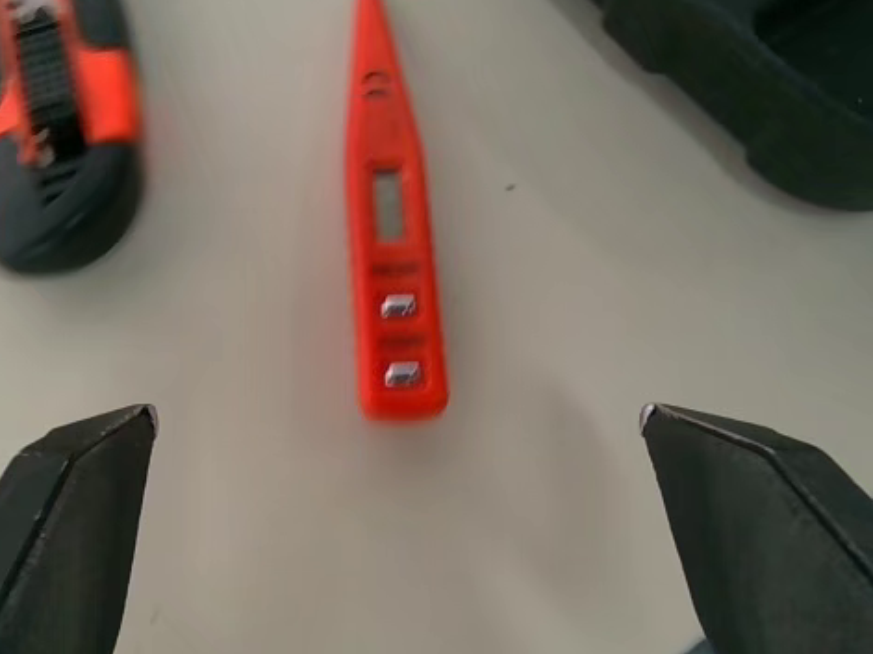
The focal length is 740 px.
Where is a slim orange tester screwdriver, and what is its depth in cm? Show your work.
Position in the image: (393, 278)
Opposite edges: (348, 185), (424, 181)
Apparent span = √((424 − 348)² + (185 − 181)²) = 76 px
Physical span ≈ 1.6 cm
Depth = focal length × physical span / apparent span = 740 × 1.6 / 76 = 15.6 cm
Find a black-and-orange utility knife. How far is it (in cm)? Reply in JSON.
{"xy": [52, 102], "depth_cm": 15.6}
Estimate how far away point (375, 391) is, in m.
0.14
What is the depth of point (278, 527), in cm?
14.3
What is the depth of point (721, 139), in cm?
15.9
